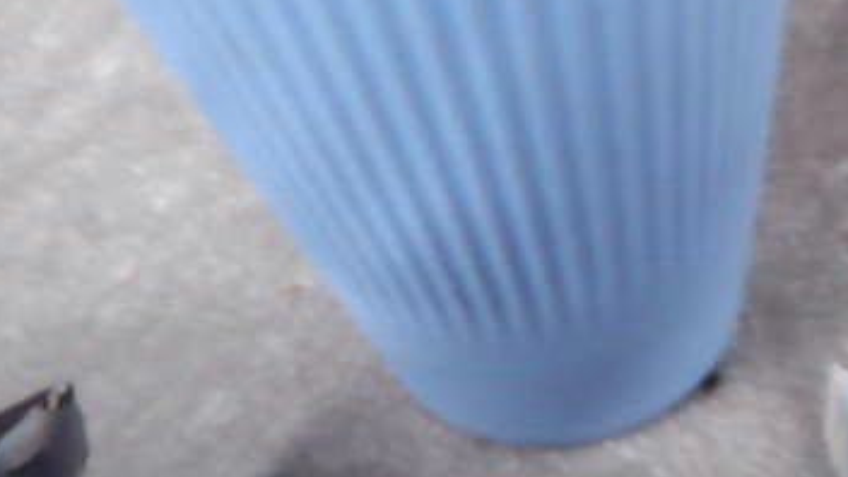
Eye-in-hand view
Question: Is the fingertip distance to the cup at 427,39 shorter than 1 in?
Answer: No.

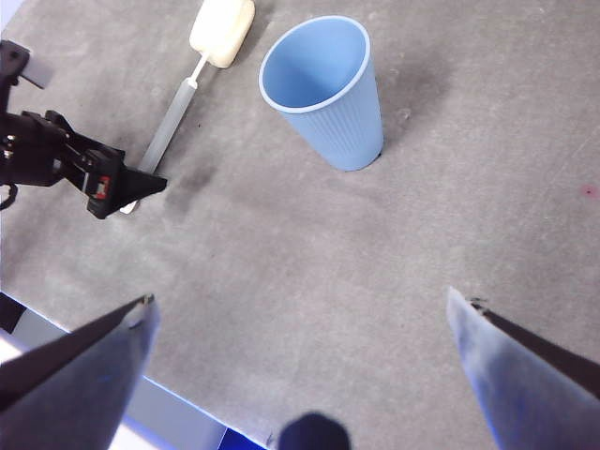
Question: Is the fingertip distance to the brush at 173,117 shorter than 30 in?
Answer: Yes.

